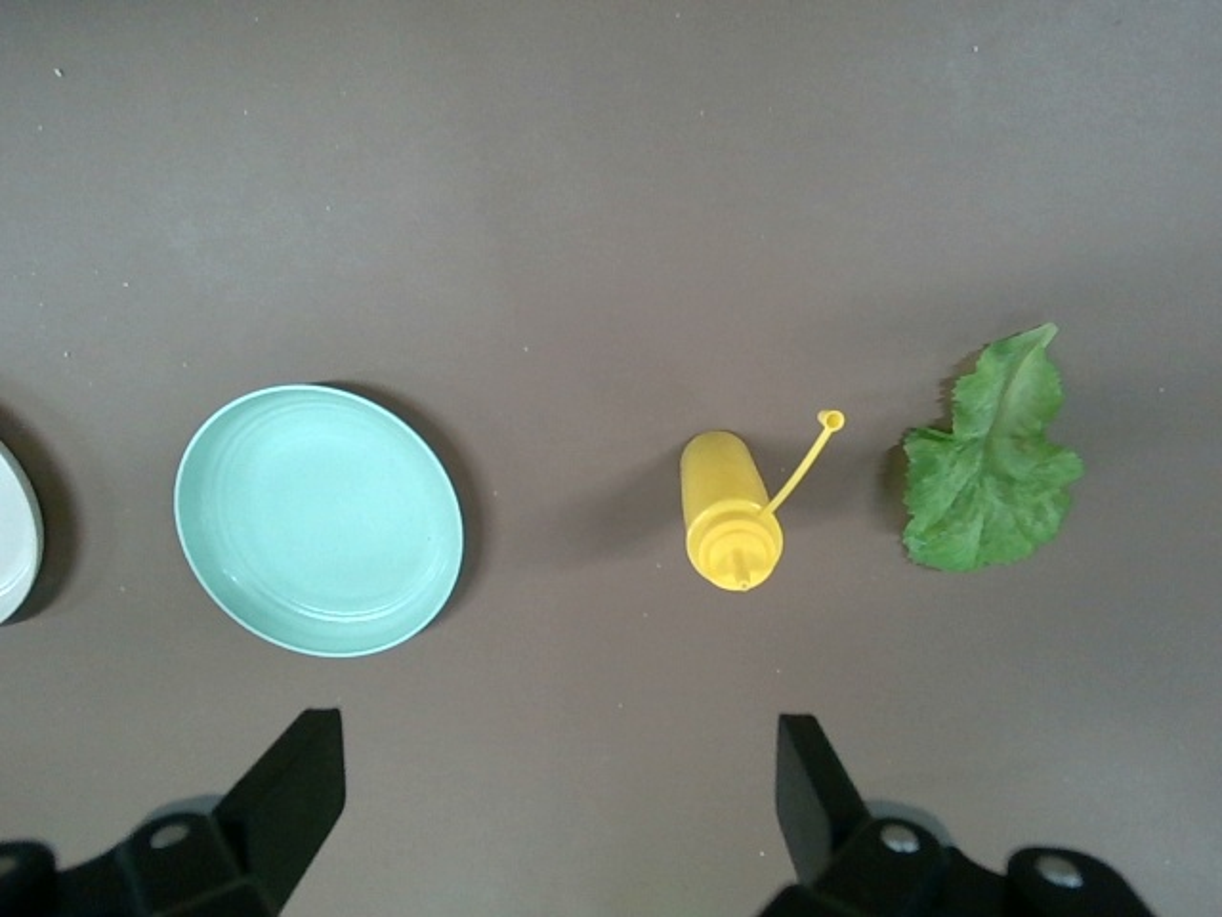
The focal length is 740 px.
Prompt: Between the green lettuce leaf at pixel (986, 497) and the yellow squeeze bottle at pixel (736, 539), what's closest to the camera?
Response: The yellow squeeze bottle

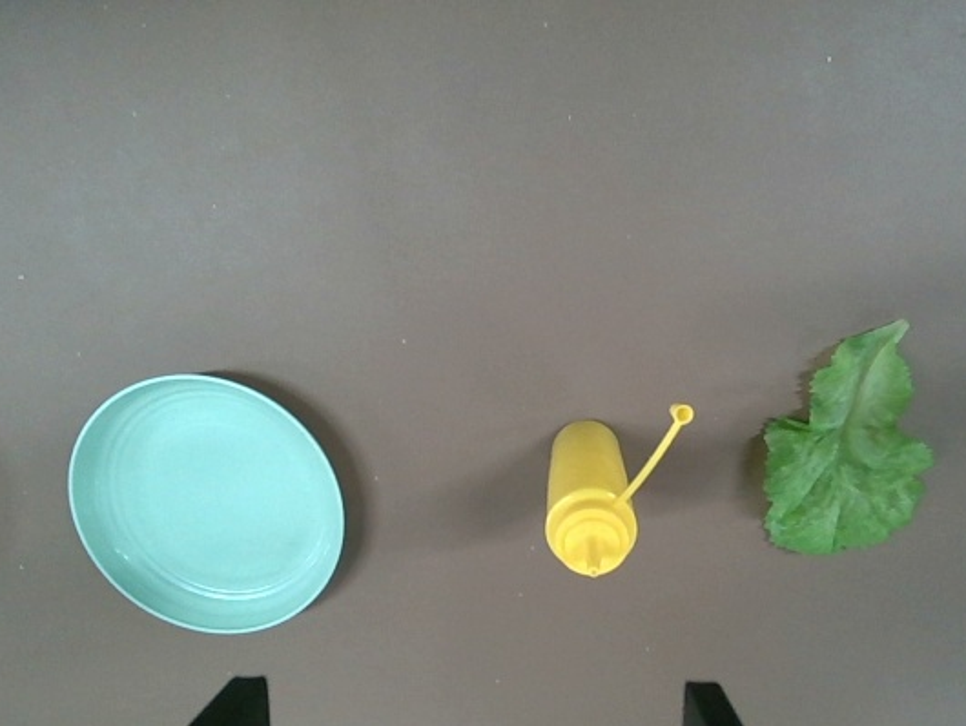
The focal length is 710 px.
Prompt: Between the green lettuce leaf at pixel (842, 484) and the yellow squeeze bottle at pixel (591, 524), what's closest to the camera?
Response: The yellow squeeze bottle

